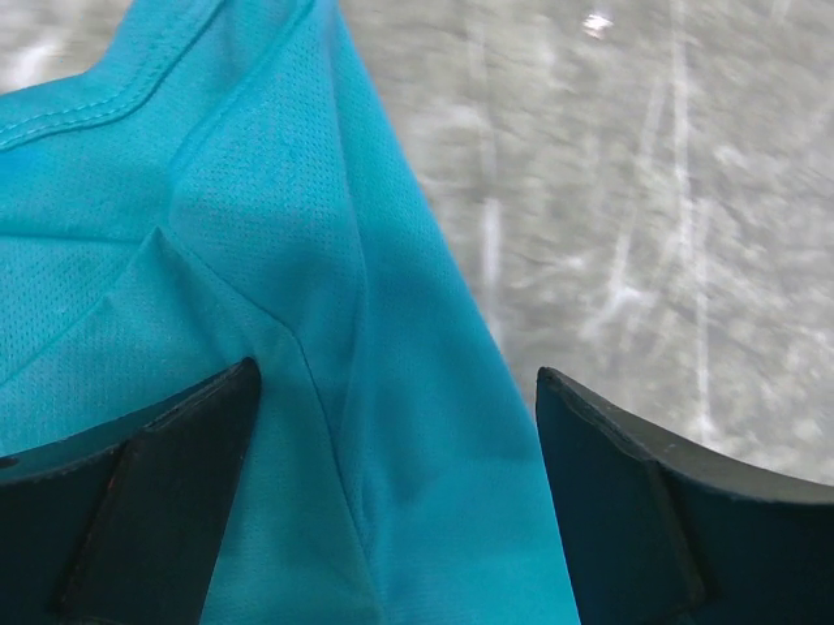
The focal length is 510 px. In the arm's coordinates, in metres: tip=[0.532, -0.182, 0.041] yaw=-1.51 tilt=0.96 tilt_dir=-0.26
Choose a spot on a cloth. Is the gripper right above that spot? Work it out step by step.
Cloth: pixel (395, 378)
Going straight down, the gripper lands at: (374, 370)
Error right in the picture ≈ 0.008 m
Error up in the picture ≈ -0.002 m
Picture right, in the arm's axes = (cos(yaw), sin(yaw)) = (cos(-1.51), sin(-1.51)) = (0.061, -0.998)
Picture up, in the arm's axes = (-sin(yaw), cos(yaw)) = (0.998, 0.061)
Move = error right * picture right + error up * picture up = 0.008 * (0.061, -0.998) + (-0.002) * (0.998, 0.061) = (-0.002, -0.008) m
New position = tip + move = (0.532, -0.182) + (-0.002, -0.008) = (0.530, -0.190) m
Length of the move = sqrt((-0.002)^2 + (-0.008)^2) = 0.008 m
Lined up (within 0.02 m)? 0.008 < 0.02, so yes
